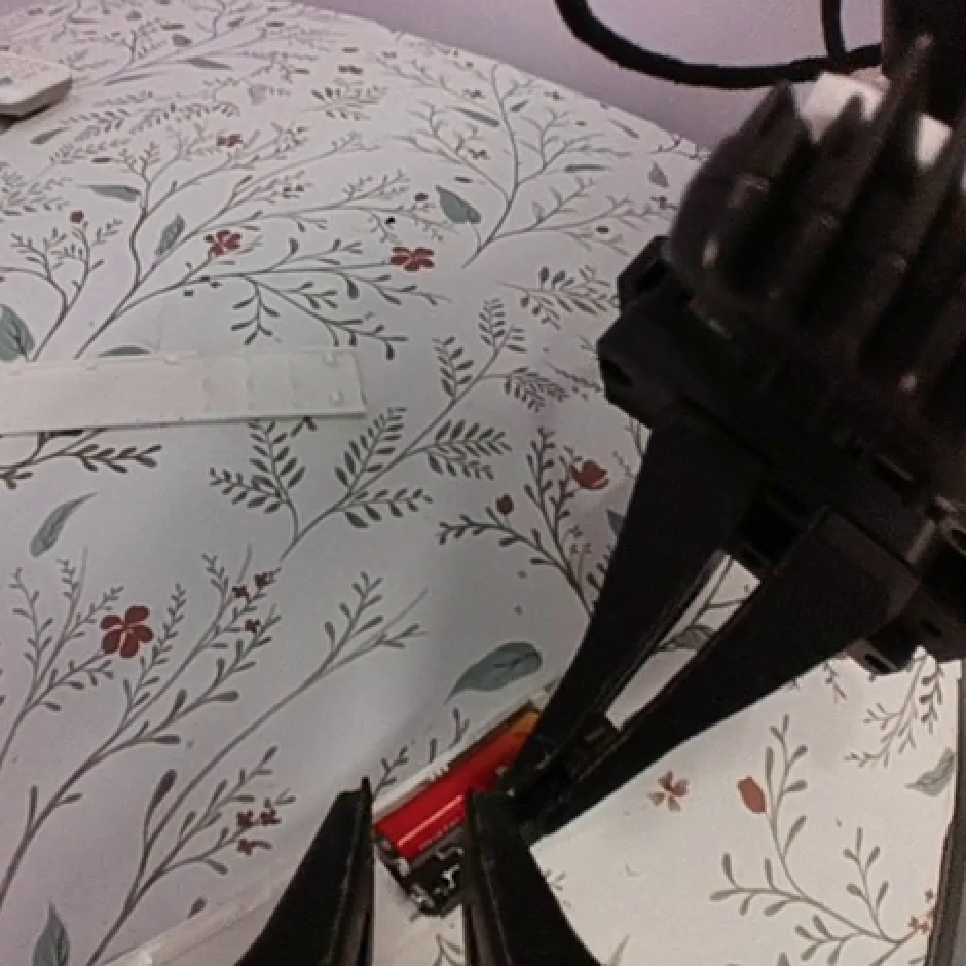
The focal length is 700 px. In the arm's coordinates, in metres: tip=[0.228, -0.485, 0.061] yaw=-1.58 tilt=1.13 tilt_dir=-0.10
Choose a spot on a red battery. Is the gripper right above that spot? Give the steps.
Red battery: pixel (471, 769)
Going straight down, the gripper lands at: (372, 859)
Gap right in the picture ≈ 0.018 m
Gap up in the picture ≈ 0.016 m
Picture right, in the arm's axes = (cos(yaw), sin(yaw)) = (cos(-1.58), sin(-1.58)) = (-0.009, -1.000)
Picture up, in the arm's axes = (-sin(yaw), cos(yaw)) = (1.000, -0.009)
Move = gap right × picture right + gap up × picture up = 0.018 × (-0.009, -1.000) + 0.016 × (1.000, -0.009) = (0.016, -0.018) m
Target = tip + move = (0.228, -0.485) + (0.016, -0.018) = (0.244, -0.503) m
Length of the move = √(0.016² + (-0.018)²) = 0.024 m
Lined up (within 0.02 m)? 0.024 ≥ 0.02, so no
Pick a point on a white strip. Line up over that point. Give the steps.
White strip: pixel (124, 391)
Going straight down, the gripper lands at: (372, 859)
Gap right in the picture ≈ -0.083 m
Gap up in the picture ≈ 0.127 m
Picture right, in the arm's axes = (cos(yaw), sin(yaw)) = (cos(-1.58), sin(-1.58)) = (-0.009, -1.000)
Picture up, in the arm's axes = (-sin(yaw), cos(yaw)) = (1.000, -0.009)
Move = gap right × picture right + gap up × picture up = -0.083 × (-0.009, -1.000) + 0.127 × (1.000, -0.009) = (0.128, 0.082) m
Target = tip + move = (0.228, -0.485) + (0.128, 0.082) = (0.356, -0.403) m
Length of the move = √(0.128² + 0.082²) = 0.152 m
Already lined up (within 0.02 m)? 0.152 ≥ 0.02, so no
